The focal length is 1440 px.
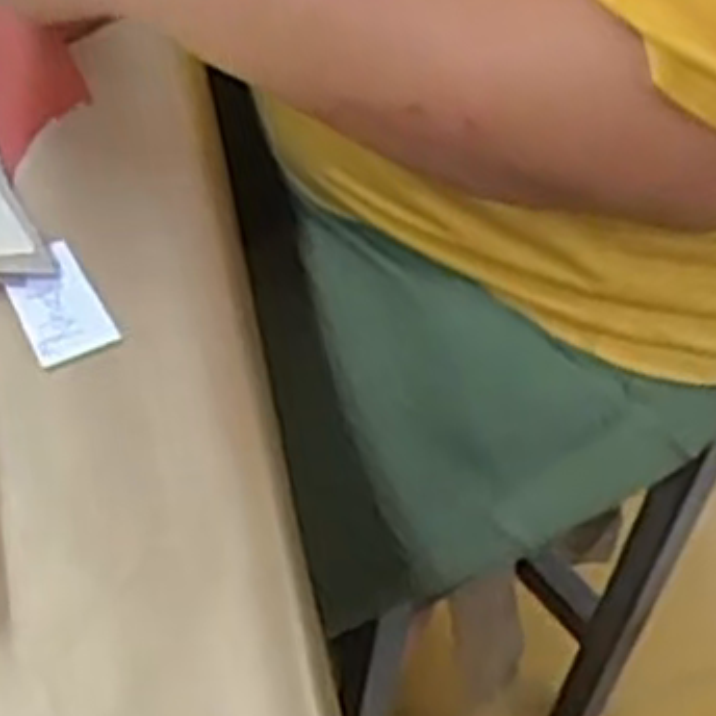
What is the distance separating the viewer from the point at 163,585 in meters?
0.420

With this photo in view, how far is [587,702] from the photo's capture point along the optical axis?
117.4 centimetres

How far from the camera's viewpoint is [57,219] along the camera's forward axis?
0.510 meters

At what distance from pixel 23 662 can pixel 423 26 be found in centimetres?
24.0

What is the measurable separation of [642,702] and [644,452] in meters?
0.608

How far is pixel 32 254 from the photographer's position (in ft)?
1.631

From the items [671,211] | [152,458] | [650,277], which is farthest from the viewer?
[650,277]

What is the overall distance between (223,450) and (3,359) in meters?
0.082

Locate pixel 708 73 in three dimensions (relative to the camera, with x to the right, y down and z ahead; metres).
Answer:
(0.105, -0.085, 0.468)

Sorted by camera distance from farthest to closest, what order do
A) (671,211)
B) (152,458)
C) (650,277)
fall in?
(650,277), (671,211), (152,458)

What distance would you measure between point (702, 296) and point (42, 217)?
1.001 ft

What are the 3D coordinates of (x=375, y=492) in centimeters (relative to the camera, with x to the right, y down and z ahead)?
(0.8, 6.0, 64.6)

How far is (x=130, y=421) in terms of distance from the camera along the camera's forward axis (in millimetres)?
461

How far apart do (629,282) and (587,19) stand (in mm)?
185

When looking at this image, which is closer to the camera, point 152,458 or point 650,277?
point 152,458

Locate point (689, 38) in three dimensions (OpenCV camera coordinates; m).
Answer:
(0.099, -0.096, 0.466)

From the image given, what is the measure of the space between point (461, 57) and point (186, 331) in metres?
0.126

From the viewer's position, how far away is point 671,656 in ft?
4.155

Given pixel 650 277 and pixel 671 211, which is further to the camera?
pixel 650 277

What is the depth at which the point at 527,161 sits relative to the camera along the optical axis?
0.501m

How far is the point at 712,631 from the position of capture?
4.230ft

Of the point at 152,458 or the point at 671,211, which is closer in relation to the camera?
the point at 152,458

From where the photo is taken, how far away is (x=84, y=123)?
0.558 m
